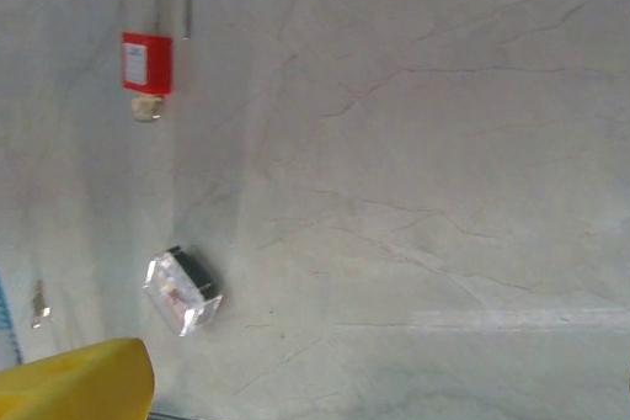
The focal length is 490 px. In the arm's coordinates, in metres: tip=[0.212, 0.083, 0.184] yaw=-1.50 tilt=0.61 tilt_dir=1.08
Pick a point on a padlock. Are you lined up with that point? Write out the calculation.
Padlock: pixel (148, 62)
Going straight down, the gripper lands at: (567, 202)
Offset right in the image ≈ -0.310 m
Offset up in the image ≈ 0.088 m
Image right, in the arm's axes = (cos(yaw), sin(yaw)) = (cos(-1.50), sin(-1.50)) = (0.071, -0.997)
Image up, in the arm's axes = (-sin(yaw), cos(yaw)) = (0.997, 0.071)
Move = offset right × image right + offset up × image up = -0.310 × (0.071, -0.997) + 0.088 × (0.997, 0.071) = (0.066, 0.315) m
Goal = tip + move = (0.212, 0.083) + (0.066, 0.315) = (0.278, 0.398) m
Length of the move = √(0.066² + 0.315²) = 0.322 m
Lined up (within 0.02 m)? 0.322 ≥ 0.02, so no
